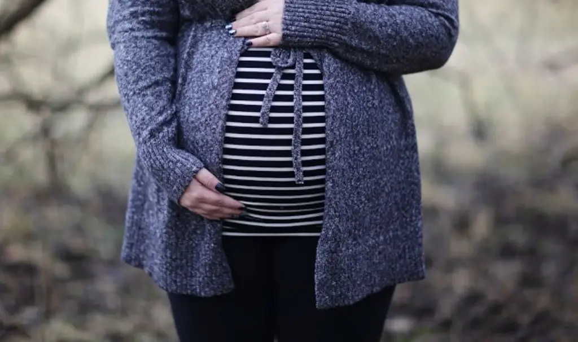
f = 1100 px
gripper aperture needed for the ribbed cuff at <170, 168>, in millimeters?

76 millimeters

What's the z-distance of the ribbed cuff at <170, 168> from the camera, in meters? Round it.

2.01 meters

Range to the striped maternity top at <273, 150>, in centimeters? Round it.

200 centimeters

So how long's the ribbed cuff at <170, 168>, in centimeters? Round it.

11 centimeters

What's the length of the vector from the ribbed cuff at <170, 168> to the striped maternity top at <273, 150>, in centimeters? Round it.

19 centimeters

